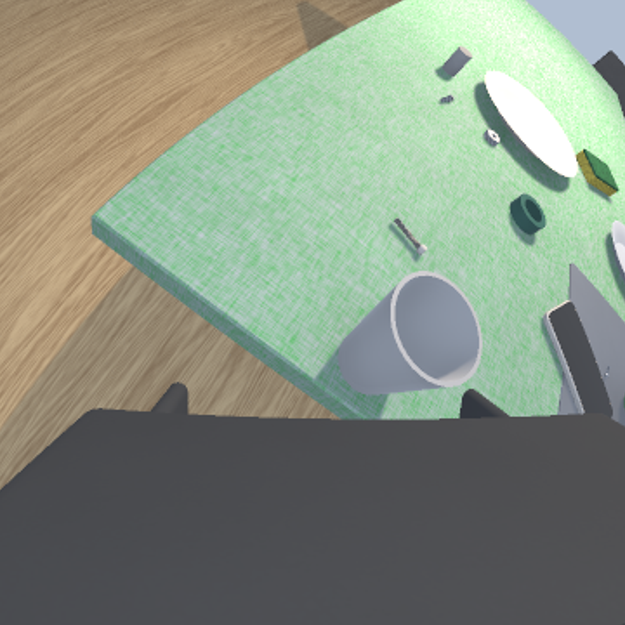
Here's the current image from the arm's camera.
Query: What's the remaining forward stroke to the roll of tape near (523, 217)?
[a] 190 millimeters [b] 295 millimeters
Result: b
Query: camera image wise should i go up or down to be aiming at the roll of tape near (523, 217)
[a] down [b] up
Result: b
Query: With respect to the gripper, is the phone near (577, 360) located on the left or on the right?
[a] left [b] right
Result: b
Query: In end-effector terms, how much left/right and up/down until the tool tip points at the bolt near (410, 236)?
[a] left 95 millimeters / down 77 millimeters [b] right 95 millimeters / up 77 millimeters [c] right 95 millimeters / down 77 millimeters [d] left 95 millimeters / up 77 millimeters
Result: b
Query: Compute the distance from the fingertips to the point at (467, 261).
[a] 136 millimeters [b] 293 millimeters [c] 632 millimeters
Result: b
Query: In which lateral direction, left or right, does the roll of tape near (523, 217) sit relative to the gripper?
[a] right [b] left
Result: a
